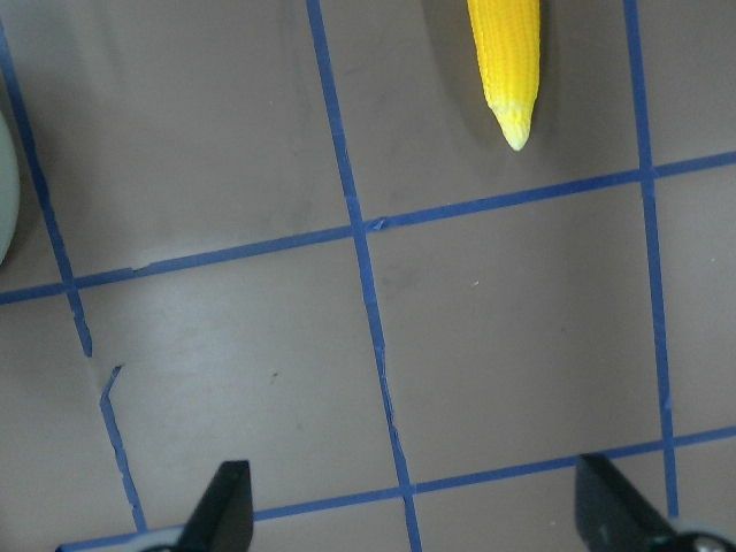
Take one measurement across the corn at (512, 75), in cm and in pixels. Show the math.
True span ≈ 4.0 cm
Opposite edges: (481, 75), (538, 75)
Span in the image = 538 - 481 = 57 px
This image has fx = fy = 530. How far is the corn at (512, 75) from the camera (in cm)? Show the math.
Depth = focal length * true span / span in the image = 530 * 4.0 / 57 = 37.2 cm
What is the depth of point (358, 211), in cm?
42.9
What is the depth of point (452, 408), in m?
0.464
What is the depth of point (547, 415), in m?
0.467
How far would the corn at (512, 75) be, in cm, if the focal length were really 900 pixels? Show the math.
Depth = focal length * true span / span in the image = 900 * 4.0 / 57 = 63.2 cm
